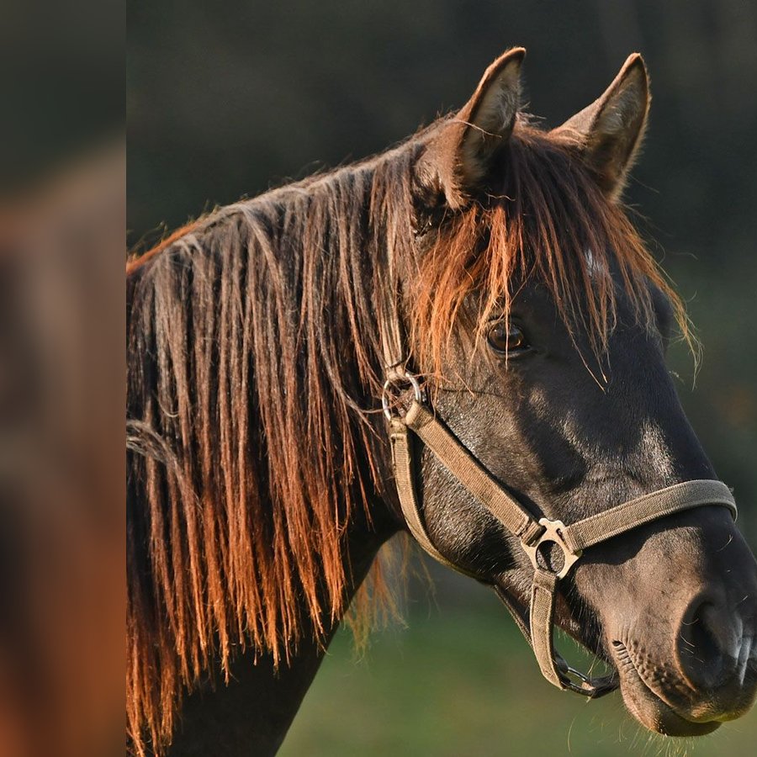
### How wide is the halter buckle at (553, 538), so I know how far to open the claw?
roughly 4 centimeters

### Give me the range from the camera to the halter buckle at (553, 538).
roughly 123 centimeters

